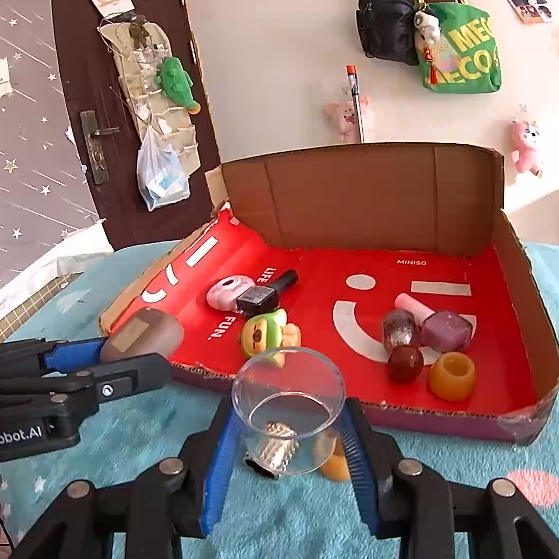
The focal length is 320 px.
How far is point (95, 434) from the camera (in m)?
0.235
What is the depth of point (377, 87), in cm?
101.4
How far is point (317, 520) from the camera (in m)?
0.160
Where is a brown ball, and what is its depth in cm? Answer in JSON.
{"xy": [406, 359], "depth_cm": 21.7}
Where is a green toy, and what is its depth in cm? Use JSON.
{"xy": [176, 82], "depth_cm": 90.5}
